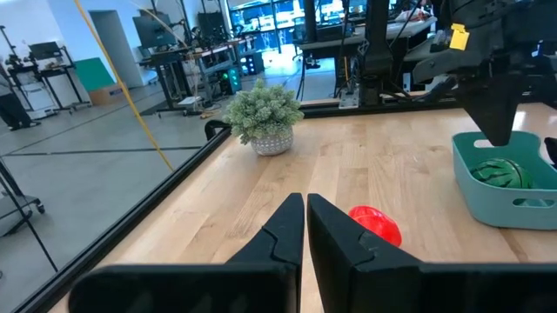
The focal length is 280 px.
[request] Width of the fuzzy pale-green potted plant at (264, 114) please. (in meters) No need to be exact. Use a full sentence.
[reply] The estimated width of the fuzzy pale-green potted plant at (264, 114) is 0.13 m.
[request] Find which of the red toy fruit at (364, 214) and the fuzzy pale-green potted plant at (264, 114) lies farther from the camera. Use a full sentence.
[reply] Of the pair the red toy fruit at (364, 214) and the fuzzy pale-green potted plant at (264, 114), the one farther out is the fuzzy pale-green potted plant.
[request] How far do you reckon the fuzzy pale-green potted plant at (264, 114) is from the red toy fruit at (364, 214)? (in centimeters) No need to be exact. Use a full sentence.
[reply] From the fuzzy pale-green potted plant at (264, 114) to the red toy fruit at (364, 214) it is 28 cm.
